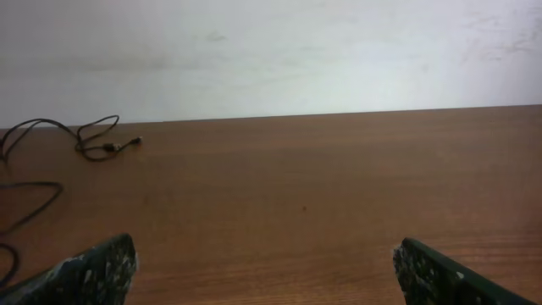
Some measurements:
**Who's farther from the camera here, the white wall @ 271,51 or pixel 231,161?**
The white wall @ 271,51.

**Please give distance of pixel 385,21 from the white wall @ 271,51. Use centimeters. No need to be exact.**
About 24 cm.

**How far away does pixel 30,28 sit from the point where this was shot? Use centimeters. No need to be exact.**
About 51 cm.

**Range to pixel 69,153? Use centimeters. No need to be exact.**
About 50 cm.

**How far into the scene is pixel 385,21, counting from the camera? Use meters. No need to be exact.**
About 0.55 m.

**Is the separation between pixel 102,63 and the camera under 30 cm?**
No.

